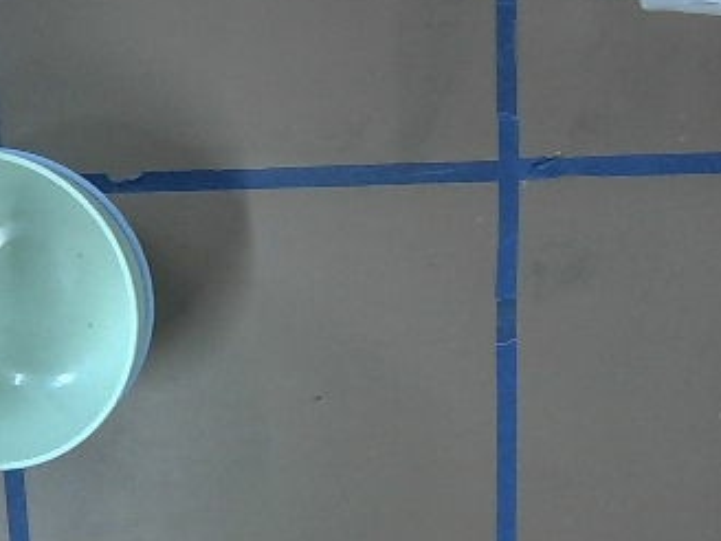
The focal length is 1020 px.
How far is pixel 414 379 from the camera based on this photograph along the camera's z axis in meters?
0.504

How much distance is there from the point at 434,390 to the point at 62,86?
23.1 centimetres

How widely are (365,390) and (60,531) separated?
172 millimetres

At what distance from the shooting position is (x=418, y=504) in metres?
0.514

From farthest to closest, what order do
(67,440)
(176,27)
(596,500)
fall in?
(596,500), (176,27), (67,440)

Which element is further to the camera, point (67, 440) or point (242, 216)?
point (242, 216)

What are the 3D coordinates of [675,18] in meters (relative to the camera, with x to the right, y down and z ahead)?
(0.147, -0.117, 0.479)

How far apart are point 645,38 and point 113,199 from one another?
0.263 meters

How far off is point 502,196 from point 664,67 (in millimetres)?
97

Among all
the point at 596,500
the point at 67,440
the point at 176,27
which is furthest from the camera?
the point at 596,500

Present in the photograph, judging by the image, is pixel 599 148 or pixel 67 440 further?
pixel 599 148

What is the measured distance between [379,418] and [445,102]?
15.8 cm

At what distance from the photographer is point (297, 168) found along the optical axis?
0.489m

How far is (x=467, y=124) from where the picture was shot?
486mm

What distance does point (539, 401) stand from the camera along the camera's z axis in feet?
1.659

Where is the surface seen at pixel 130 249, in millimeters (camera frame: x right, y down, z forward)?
(-97, -9, 433)

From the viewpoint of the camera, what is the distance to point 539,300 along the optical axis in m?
0.499

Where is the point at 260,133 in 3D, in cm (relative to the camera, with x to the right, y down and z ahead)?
(-4.8, -6.5, 48.6)

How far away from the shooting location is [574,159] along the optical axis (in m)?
0.489

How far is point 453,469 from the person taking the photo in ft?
1.677

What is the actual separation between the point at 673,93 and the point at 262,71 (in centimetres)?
19.4

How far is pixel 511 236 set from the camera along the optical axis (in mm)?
494
